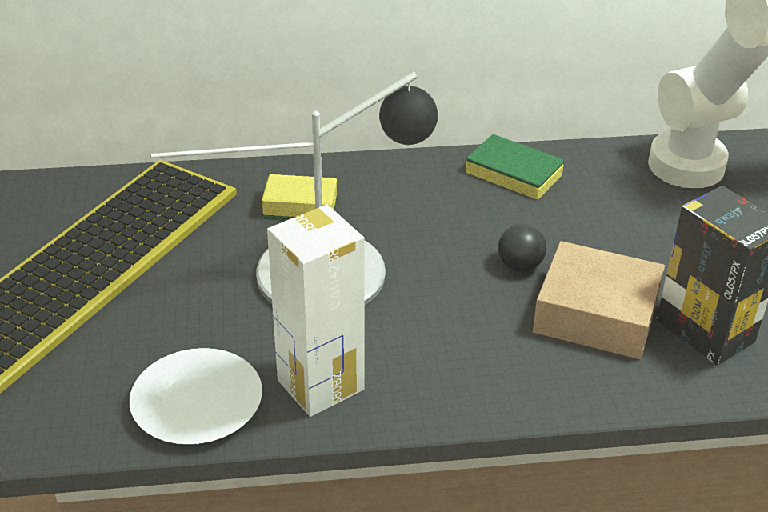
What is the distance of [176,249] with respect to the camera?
4.604 feet

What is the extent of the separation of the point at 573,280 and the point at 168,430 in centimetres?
48.5

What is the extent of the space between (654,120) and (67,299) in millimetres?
995

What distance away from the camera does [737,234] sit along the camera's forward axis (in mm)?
1165

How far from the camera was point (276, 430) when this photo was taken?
1.171 meters

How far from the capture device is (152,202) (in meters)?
1.451

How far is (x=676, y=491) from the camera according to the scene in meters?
2.274

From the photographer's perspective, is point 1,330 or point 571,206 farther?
point 571,206

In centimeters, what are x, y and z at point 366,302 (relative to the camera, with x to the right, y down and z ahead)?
(-2.0, 5.5, 132.1)

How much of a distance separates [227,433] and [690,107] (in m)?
0.730

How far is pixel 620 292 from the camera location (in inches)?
49.99

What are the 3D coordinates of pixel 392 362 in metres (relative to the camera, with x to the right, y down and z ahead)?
(0.009, 0.119, 1.252)

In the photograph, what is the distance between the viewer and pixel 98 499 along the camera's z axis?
2.242 m

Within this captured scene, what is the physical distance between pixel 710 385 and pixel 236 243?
1.962 feet

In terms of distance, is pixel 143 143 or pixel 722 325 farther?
pixel 143 143

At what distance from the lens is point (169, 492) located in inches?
88.73

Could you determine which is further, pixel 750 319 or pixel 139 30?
pixel 139 30
